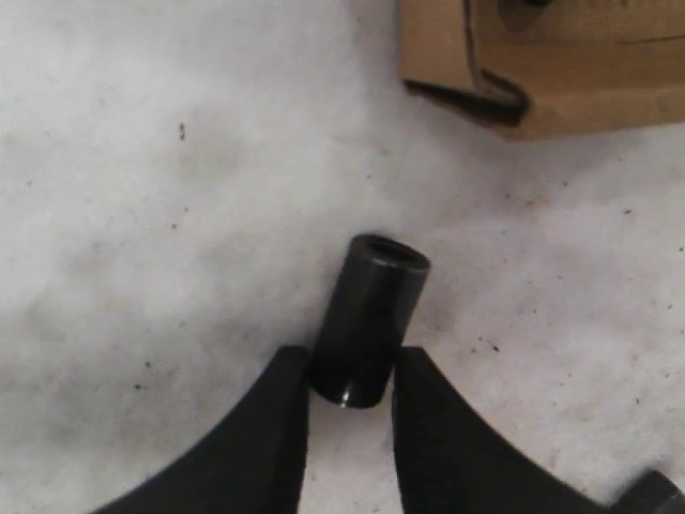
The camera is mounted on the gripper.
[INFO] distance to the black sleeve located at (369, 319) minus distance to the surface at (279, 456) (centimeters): 2.8
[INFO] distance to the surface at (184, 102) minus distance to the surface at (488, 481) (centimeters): 3.1
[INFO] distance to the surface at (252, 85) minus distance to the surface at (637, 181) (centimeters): -3.4
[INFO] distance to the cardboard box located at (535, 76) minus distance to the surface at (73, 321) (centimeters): -2.2
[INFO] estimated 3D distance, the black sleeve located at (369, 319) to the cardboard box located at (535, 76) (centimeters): 5.4
